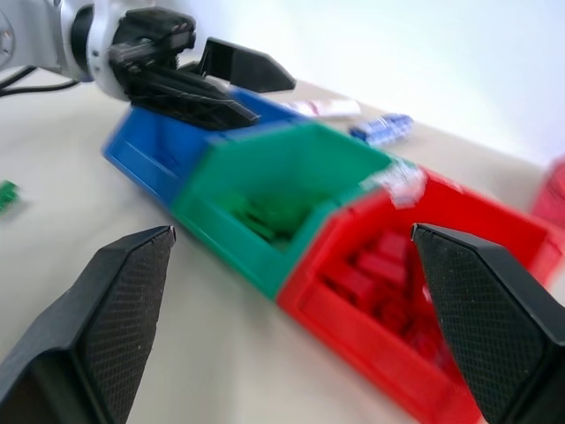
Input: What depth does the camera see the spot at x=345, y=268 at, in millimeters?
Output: Estimated at 230 mm.
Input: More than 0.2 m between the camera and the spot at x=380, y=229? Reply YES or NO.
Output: YES
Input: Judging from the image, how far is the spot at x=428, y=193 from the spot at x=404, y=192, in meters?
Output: I'd say 0.029 m.
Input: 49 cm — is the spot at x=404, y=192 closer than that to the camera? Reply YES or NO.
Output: YES
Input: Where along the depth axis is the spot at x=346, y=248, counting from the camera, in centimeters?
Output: Maybe 24.0 cm.
